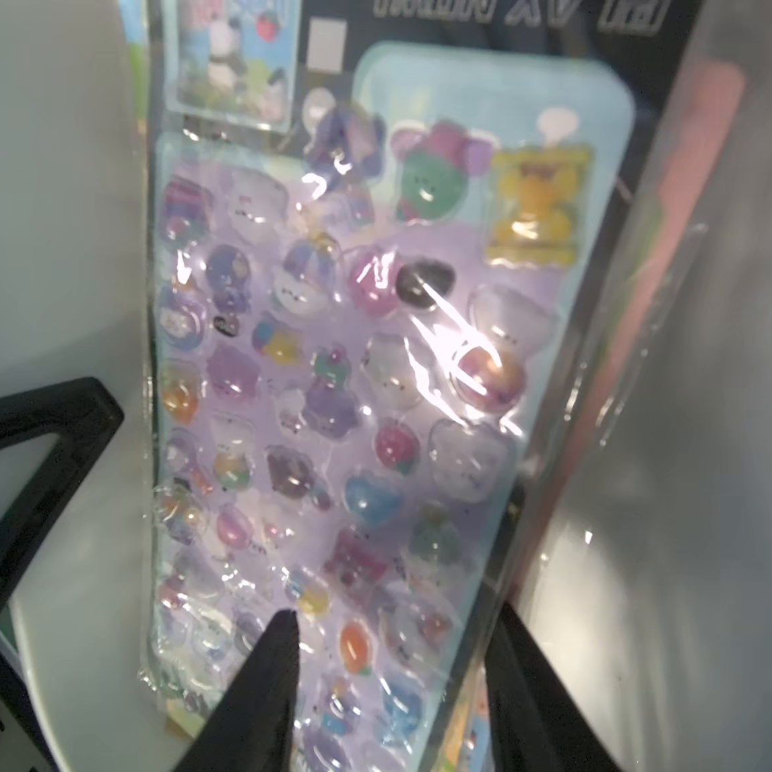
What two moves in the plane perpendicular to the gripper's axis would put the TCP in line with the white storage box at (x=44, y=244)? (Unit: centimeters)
left 8, then up 7
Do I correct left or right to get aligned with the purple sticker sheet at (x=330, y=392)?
left
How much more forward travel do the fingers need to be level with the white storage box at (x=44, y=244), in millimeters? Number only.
44
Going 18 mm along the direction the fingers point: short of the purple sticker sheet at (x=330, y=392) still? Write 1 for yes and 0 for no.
1
